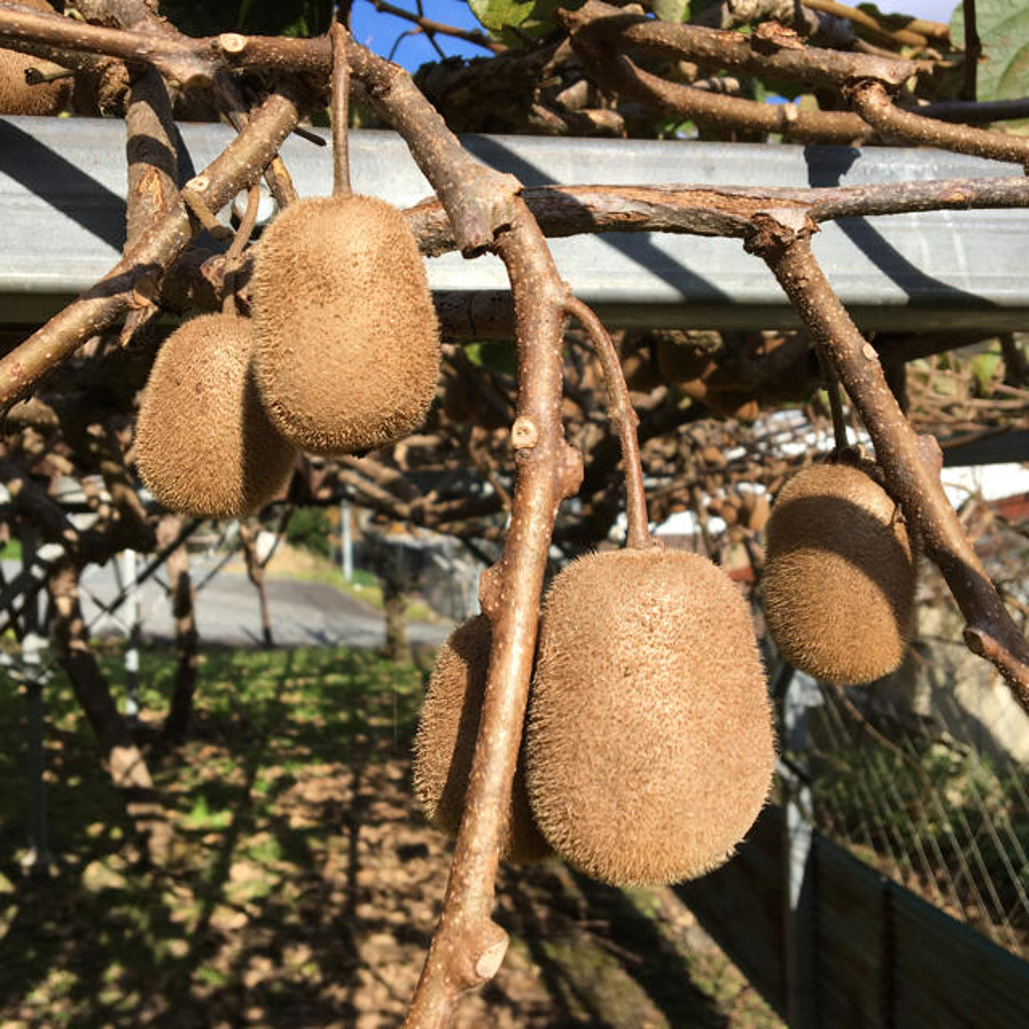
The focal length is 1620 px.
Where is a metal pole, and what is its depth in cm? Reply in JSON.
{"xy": [798, 851], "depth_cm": 368.5}
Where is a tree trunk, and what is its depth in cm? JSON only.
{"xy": [103, 711], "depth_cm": 477.8}
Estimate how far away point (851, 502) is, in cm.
200.7
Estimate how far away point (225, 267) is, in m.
1.92
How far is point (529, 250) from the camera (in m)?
1.78
